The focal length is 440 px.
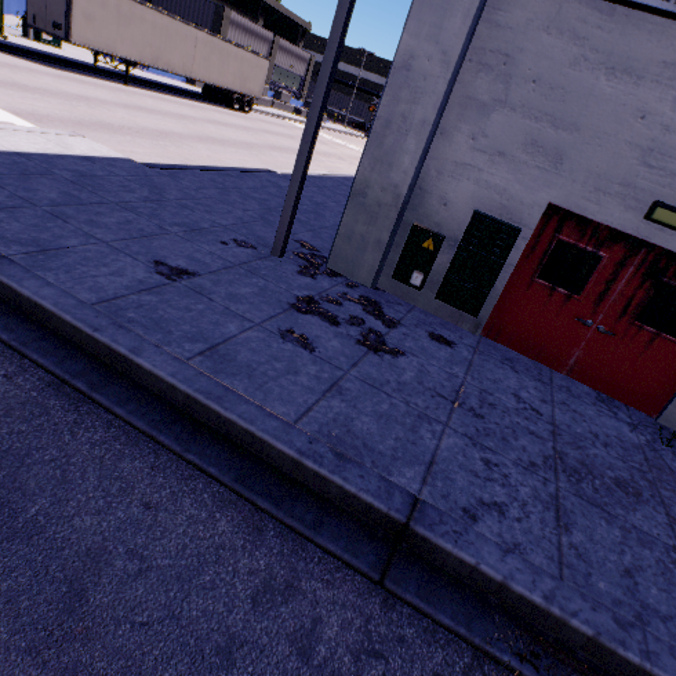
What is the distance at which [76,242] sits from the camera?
580 centimetres

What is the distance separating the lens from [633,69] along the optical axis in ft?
18.1

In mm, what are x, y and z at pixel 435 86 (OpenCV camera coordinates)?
(1454, -3734, 6358)

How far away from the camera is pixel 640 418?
21.8ft

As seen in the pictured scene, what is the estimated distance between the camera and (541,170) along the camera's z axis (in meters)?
6.31

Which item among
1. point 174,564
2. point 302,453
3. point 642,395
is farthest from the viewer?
point 642,395

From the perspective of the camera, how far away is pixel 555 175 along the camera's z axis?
626 cm

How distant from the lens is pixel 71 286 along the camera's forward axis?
488cm

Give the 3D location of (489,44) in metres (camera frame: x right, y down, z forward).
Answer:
(2.17, -4.20, 6.09)

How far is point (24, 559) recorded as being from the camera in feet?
8.93

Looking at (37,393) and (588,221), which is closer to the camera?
(37,393)

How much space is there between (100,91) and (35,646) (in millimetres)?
22120

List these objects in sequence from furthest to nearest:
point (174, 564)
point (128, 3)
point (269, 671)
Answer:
point (128, 3) → point (174, 564) → point (269, 671)

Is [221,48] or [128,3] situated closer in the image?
[128,3]

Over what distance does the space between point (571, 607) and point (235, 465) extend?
109 inches

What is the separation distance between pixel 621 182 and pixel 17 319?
24.7 feet

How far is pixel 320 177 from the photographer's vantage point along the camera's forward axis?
16.7m

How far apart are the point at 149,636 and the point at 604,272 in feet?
22.9

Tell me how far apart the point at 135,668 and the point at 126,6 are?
27348 millimetres

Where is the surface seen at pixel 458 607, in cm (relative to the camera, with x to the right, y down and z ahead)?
(88, 194, 320)

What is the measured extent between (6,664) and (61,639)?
0.23 meters

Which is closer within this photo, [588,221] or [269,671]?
[269,671]

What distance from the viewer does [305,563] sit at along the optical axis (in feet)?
10.6
